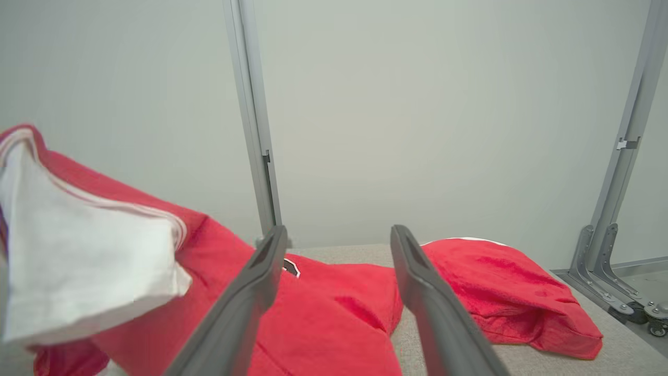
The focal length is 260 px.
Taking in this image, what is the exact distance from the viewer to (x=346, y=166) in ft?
2.382

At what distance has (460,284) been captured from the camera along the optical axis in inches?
10.52

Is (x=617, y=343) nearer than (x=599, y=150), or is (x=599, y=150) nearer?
(x=617, y=343)

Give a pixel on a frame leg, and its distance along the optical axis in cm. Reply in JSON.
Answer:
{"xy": [616, 230], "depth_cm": 76.0}

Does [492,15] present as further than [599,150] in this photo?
No

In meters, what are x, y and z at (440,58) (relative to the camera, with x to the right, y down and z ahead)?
(0.265, -0.372, 0.633)

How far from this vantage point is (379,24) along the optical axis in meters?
0.611

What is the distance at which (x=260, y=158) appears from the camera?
723mm

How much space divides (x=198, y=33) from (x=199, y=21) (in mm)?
27

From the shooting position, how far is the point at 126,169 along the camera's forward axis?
715 millimetres

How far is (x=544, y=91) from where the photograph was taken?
65.2 centimetres

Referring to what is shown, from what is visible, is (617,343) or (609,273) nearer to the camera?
(617,343)

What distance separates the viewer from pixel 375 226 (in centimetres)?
79.0

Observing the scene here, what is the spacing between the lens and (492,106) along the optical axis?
2.190ft

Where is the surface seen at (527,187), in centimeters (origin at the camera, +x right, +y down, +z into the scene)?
(56.5, -6.0, 73.9)

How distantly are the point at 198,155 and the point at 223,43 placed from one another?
0.960 ft

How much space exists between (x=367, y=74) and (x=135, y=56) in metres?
0.581

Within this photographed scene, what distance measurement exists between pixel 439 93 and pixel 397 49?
0.152m
